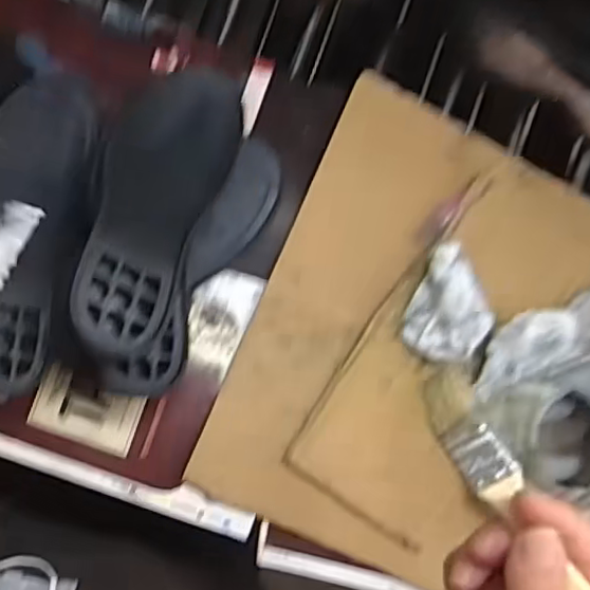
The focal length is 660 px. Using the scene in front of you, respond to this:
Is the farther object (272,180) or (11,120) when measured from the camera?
(272,180)

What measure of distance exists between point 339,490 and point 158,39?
349 mm

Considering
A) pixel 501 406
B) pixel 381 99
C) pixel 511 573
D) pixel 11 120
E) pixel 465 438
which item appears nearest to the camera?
pixel 511 573

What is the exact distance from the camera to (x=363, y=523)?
0.457 m

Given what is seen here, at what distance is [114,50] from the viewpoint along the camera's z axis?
498mm

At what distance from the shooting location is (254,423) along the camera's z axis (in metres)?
0.443

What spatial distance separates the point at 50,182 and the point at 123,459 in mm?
189

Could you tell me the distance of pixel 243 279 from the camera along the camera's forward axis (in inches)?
18.83

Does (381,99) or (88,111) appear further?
(381,99)

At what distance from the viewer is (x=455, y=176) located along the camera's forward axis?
0.517 meters

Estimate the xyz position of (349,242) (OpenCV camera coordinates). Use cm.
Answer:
(3.5, -3.3, 49.3)

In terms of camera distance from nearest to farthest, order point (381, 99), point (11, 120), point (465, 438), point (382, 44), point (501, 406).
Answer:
point (465, 438)
point (11, 120)
point (501, 406)
point (381, 99)
point (382, 44)

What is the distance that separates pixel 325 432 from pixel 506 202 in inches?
8.31

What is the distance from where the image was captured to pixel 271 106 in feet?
1.719

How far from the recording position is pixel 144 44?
1.659 feet

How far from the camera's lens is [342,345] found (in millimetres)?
473

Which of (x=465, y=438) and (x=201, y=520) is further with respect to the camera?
(x=201, y=520)

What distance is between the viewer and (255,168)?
0.483 metres

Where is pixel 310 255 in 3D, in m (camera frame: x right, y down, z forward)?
(0.008, -0.025, 0.484)

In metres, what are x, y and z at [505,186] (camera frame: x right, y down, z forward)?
(0.145, -0.071, 0.523)

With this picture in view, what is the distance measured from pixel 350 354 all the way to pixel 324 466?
8.0 cm

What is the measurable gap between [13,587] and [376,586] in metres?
0.253

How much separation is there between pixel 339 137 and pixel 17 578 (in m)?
0.374
